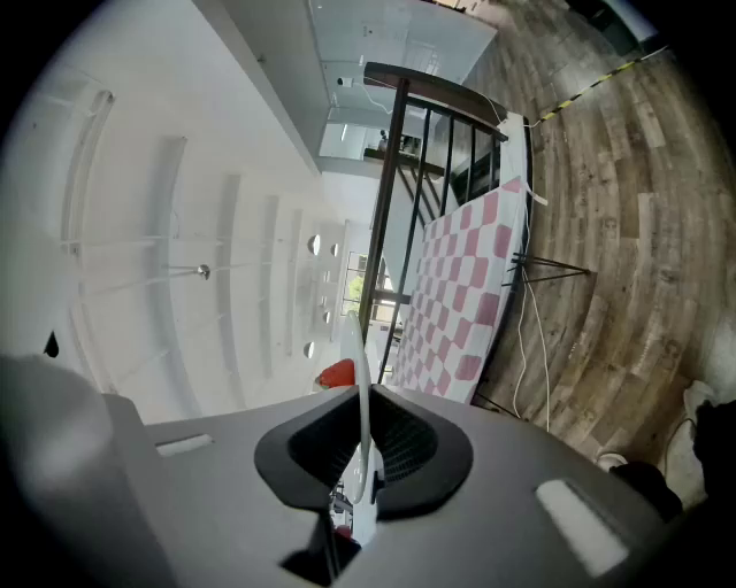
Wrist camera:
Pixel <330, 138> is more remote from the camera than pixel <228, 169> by 1.0 metres.
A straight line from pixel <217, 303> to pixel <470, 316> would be 4.0 metres long.
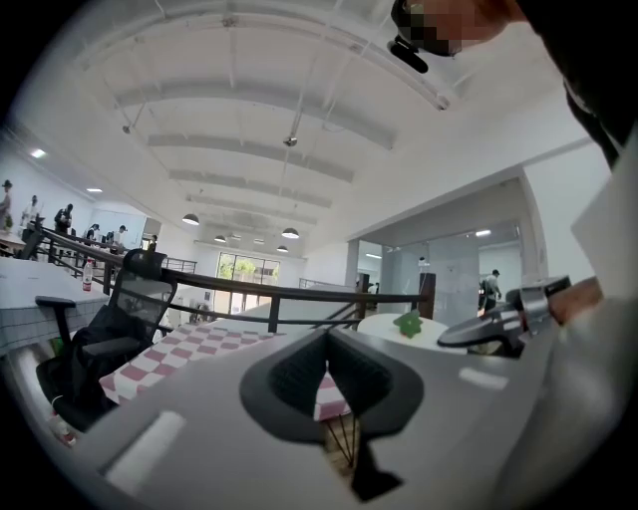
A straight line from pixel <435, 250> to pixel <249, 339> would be 4.2 metres long.
